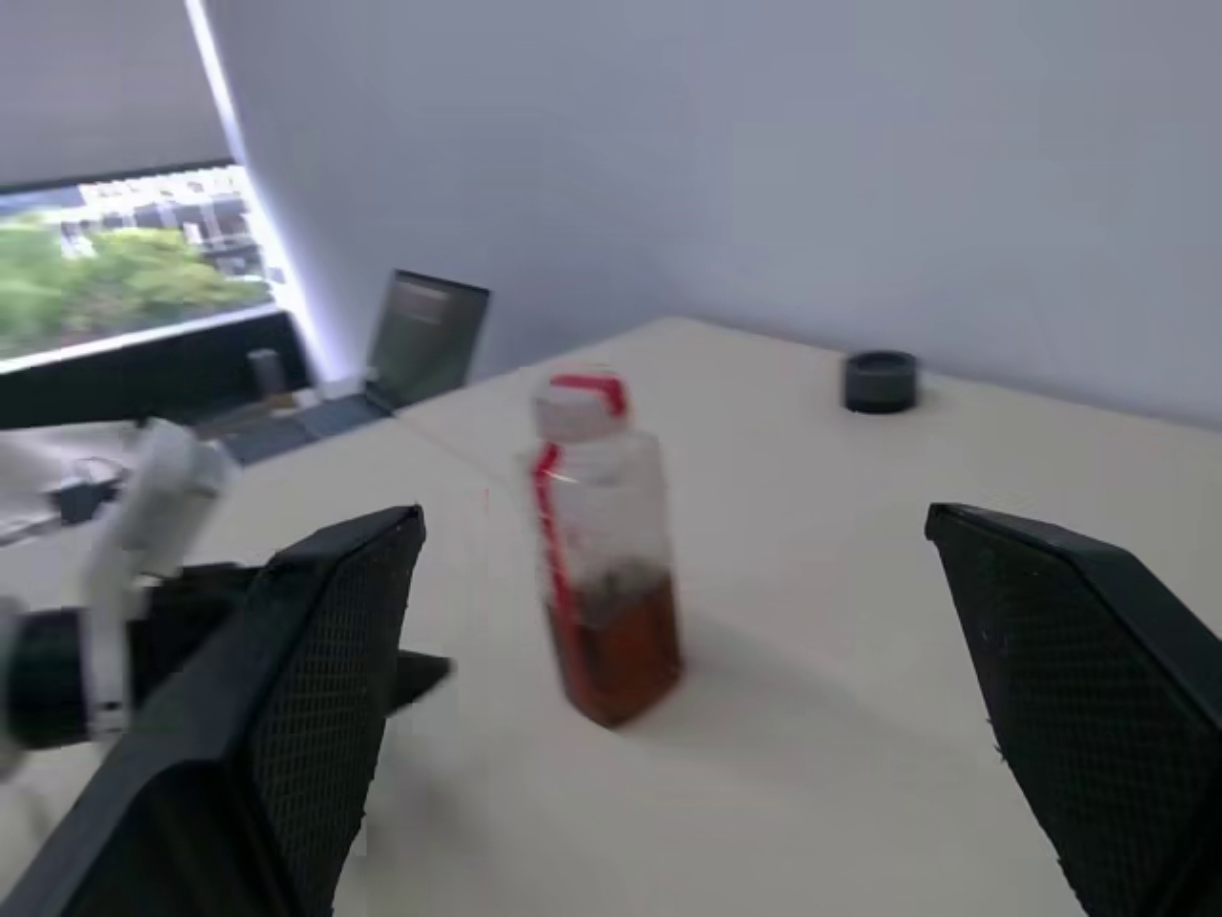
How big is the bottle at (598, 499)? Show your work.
Actual span: about 15.7 cm
Edge pixels: (583, 370), (625, 721)
Apparent span = sqrt((625 - 583)^2 + (721 - 370)^2) = 354 px
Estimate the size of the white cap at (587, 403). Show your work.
Actual span: about 3.8 cm
Edge pixels: (535, 412), (628, 397)
Apparent span = sqrt((628 - 535)^2 + (412 - 397)^2) = 94 px
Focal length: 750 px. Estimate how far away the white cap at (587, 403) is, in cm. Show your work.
Distance = focal length * actual span / apparent span = 750 * 3.8 / 94 = 30.3 cm
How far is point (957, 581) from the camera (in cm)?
9.5
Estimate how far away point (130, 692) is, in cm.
25.1
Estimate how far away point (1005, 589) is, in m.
0.083
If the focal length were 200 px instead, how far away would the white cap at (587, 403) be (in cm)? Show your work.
Distance = focal length * actual span / apparent span = 200 * 3.8 / 94 = 8.1 cm
